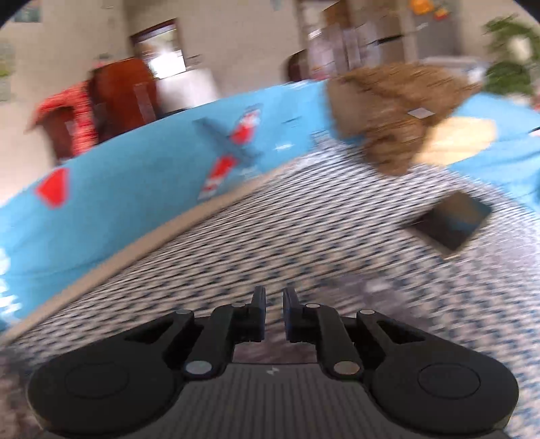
[INFO] more distant of pixel (186, 88) / pixel (315, 199): Pixel (186, 88)
[INFO] pixel (307, 21)/pixel (405, 47) farther from lens: Pixel (307, 21)
[INFO] pixel (477, 131) camera range: 28 cm
[INFO] pixel (167, 35) depth: 265 cm
[INFO] pixel (481, 257) distance to camera: 21 cm
[INFO] real distance pixel (405, 47) to pixel (167, 35): 333 cm
[INFO] Euclidean pixel (315, 199)–pixel (307, 21): 369 cm
